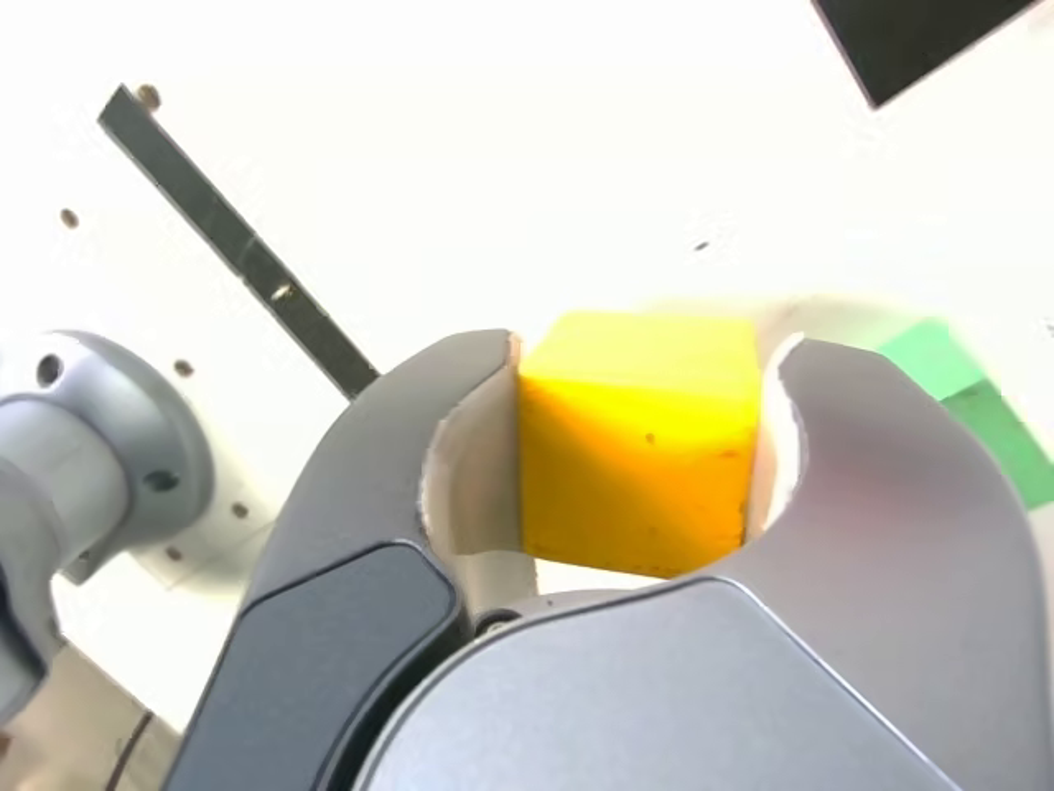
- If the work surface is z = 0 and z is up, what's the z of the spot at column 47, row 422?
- 32 mm
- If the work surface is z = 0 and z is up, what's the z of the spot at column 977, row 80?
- 0 mm
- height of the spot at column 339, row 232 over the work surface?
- 0 mm
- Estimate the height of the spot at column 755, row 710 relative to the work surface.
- 156 mm
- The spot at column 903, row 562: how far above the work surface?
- 139 mm
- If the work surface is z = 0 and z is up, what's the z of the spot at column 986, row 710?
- 153 mm
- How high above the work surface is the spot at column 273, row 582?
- 148 mm
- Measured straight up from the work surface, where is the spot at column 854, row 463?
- 124 mm
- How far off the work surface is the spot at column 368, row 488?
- 134 mm
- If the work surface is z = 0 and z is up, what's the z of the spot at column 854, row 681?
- 152 mm
